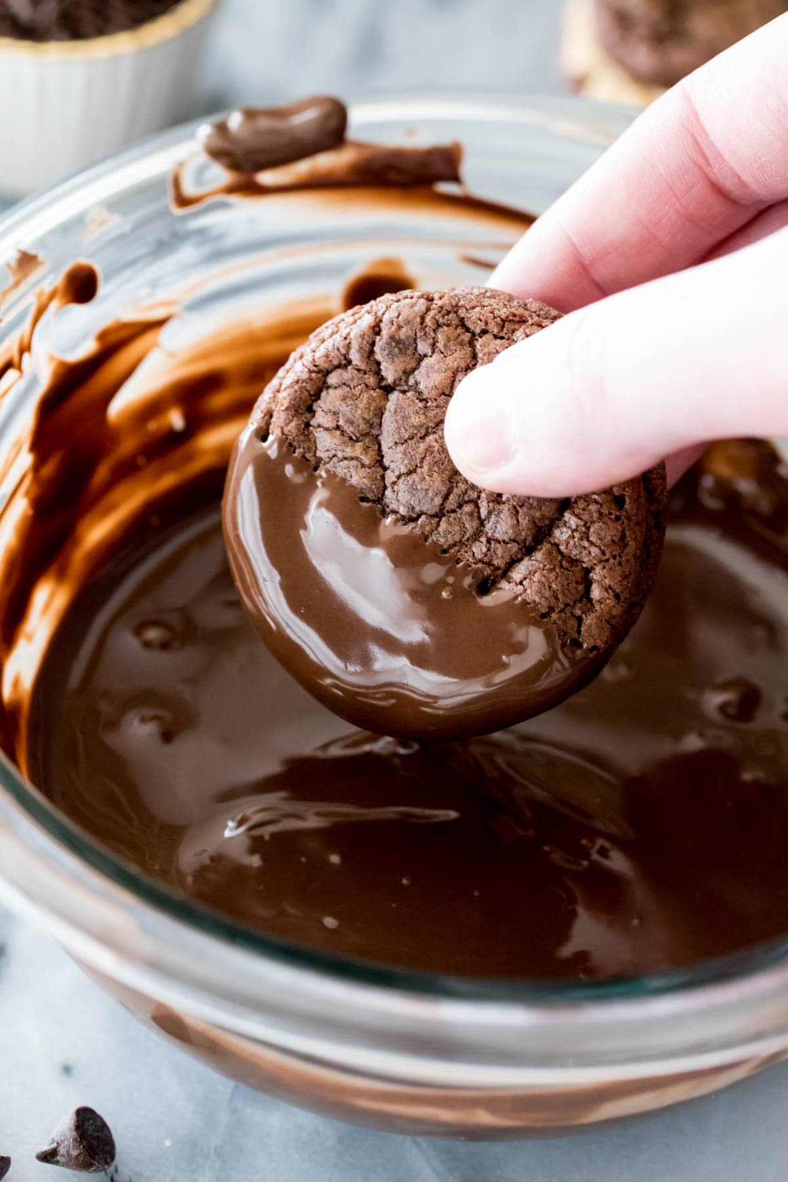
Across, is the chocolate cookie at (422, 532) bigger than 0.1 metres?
No
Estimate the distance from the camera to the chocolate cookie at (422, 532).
Depth: 0.240 metres.
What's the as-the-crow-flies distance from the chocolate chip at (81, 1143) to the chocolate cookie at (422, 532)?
That's roughly 0.086 metres.
